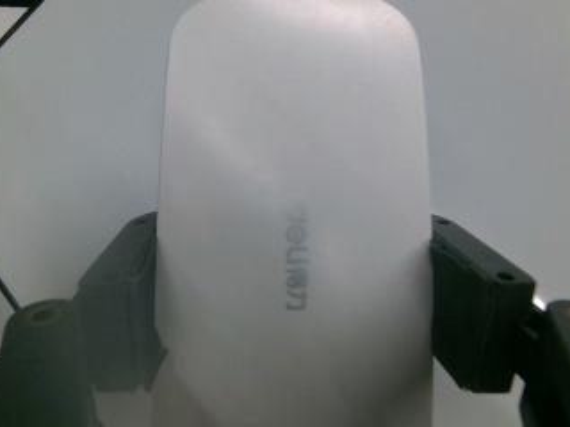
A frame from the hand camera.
Input: What's the z-distance of the spot at (260, 362) from the camera? I need it in centimeters.
Output: Approx. 8.0 cm.
Input: distance camera the whiteboard at pixel (54, 116)
I need it in centimeters.
Output: Approx. 17.1 cm.
Input: Which object, the spot at (81, 57) or the spot at (234, 386), has more distance to the camera?
Output: The spot at (81, 57).
Input: What distance separates the spot at (326, 88) from the camera? I need it in centimeters.
Output: Approx. 8.8 cm.
Input: Report the depth value at the eraser at pixel (293, 203). I need it in centimeters.
Output: Approx. 8.3 cm.
Input: Tell me how far into the scene the spot at (437, 296) sits, measured from the camera. I need it in centimeters.
Output: Approx. 8.6 cm.
